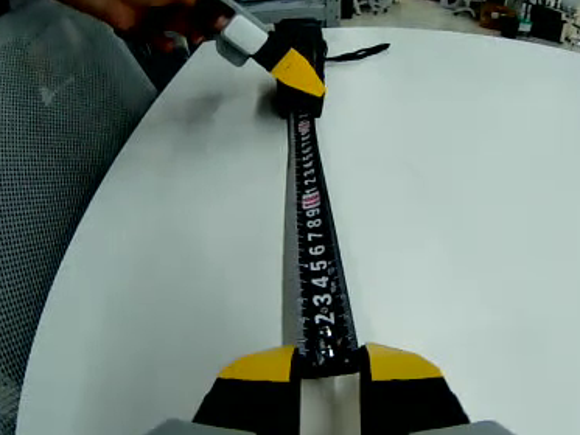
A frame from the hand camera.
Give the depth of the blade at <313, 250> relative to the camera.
6.4in
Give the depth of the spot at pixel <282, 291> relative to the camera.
6.7in
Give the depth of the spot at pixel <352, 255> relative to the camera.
7.2in
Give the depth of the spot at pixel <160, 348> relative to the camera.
5.9in
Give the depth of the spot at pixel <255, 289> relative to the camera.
6.8in
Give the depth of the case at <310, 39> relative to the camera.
10.3in
